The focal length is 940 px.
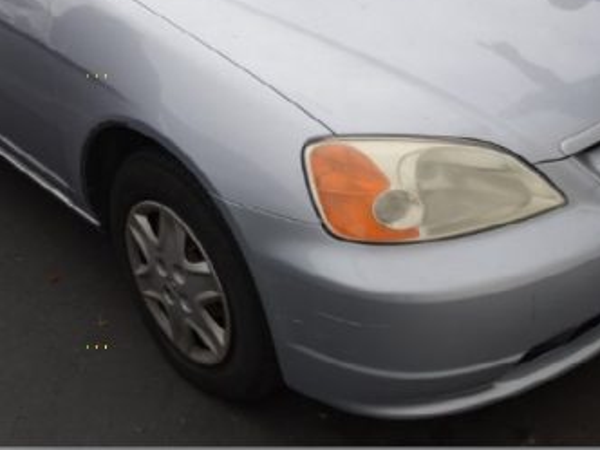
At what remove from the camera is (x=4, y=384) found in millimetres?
2719

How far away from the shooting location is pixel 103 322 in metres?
2.93

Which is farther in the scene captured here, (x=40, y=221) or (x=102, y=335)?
(x=40, y=221)

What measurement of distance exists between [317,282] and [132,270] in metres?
0.84

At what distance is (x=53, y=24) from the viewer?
2.59 metres

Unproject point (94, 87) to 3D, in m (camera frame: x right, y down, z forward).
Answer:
(-0.54, -0.36, 2.46)

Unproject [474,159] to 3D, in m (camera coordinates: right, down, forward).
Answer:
(0.37, -0.14, 2.00)

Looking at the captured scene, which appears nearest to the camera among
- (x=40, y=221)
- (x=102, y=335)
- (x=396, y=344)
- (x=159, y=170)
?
(x=396, y=344)

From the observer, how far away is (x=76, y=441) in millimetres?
2506

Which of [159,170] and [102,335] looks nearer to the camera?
[159,170]

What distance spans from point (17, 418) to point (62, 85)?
918 millimetres

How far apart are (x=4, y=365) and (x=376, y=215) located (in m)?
1.39

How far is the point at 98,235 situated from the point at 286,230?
4.97 feet

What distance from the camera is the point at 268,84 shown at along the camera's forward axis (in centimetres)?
209

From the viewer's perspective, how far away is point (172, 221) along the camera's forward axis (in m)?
2.37

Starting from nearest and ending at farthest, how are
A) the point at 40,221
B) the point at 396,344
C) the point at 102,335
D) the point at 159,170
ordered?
the point at 396,344 → the point at 159,170 → the point at 102,335 → the point at 40,221

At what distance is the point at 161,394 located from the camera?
262 centimetres

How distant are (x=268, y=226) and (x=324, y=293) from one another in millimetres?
192

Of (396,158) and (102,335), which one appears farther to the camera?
(102,335)

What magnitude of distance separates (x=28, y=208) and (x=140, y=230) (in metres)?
1.21

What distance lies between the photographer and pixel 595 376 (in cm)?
255

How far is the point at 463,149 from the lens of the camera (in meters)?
2.01

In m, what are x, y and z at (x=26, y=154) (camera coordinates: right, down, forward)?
(-0.89, -0.23, 3.04)
